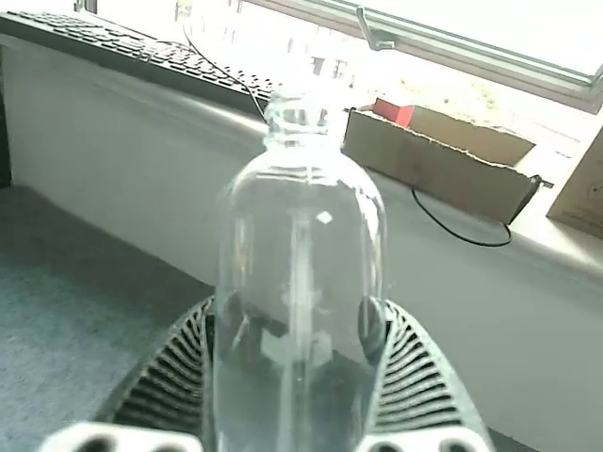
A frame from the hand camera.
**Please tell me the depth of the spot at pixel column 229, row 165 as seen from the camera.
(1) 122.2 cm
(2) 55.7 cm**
2

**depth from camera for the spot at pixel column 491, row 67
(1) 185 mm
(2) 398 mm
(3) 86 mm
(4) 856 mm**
4

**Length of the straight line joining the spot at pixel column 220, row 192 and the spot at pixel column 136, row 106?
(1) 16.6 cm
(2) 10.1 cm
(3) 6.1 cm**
1

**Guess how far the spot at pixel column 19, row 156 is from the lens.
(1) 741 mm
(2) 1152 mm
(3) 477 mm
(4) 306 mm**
1

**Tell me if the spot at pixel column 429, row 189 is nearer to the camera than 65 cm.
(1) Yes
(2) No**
1

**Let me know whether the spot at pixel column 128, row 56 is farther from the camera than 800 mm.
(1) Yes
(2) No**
2

